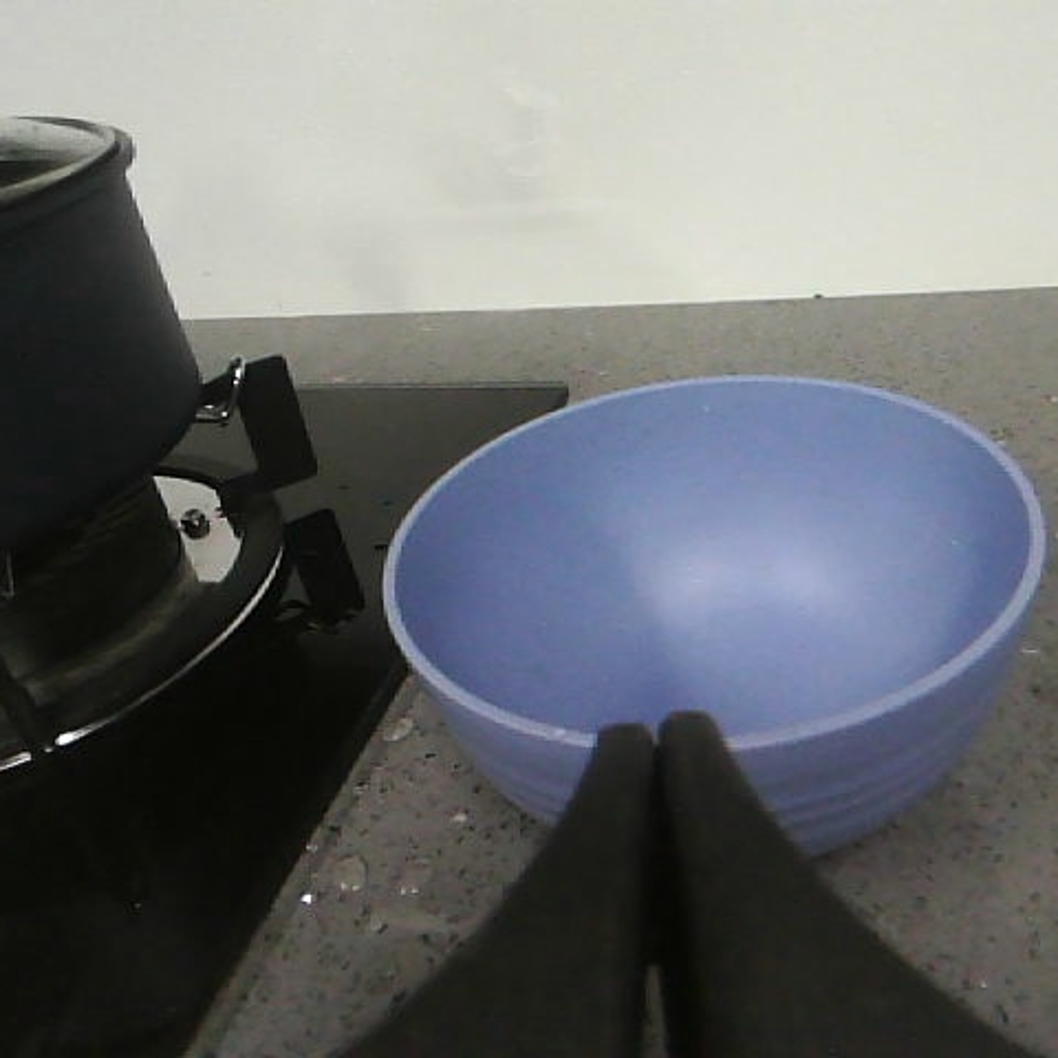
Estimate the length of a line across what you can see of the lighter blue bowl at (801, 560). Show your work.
Actual span ≈ 13.5 cm
Edge pixels: (388, 563), (1016, 640)
Span in the image = √((1016 - 388)² + (640 - 563)²) = 633 px
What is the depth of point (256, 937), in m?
0.254
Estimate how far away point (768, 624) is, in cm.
30.9
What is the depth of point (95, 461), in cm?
29.7
